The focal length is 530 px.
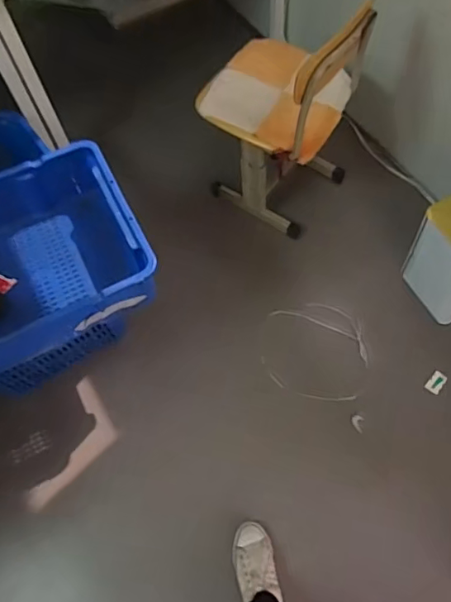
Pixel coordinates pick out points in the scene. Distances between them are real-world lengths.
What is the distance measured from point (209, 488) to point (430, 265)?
123.3 centimetres

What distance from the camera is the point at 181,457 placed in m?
2.189

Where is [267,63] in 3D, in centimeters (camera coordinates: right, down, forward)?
(13.5, -76.0, 167.1)

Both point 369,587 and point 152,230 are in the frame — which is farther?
point 152,230

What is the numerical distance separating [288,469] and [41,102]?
5.212 ft

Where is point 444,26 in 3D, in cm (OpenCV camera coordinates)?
(65.3, -81.5, 151.9)

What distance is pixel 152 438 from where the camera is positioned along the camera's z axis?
2212 millimetres

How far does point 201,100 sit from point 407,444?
4.377ft

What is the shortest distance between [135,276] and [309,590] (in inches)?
56.90

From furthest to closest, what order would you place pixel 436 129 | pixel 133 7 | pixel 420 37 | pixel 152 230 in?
pixel 133 7
pixel 152 230
pixel 436 129
pixel 420 37

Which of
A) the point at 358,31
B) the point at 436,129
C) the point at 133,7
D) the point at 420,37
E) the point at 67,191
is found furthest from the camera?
the point at 133,7

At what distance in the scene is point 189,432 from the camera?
2.195 metres

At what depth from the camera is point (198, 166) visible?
7.118 feet

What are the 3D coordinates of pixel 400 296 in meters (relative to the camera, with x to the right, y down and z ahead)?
(0.629, -0.018, 1.877)

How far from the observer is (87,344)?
1.640 metres

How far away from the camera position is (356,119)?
2053 millimetres

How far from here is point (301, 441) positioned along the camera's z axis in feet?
6.811

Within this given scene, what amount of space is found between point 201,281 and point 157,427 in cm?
62.3

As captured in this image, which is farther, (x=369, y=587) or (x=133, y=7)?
(x=133, y=7)

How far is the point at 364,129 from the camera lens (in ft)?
6.725

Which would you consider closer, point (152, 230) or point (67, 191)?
point (67, 191)

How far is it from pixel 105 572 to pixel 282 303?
1.229m

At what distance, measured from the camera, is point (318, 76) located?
1.234 meters
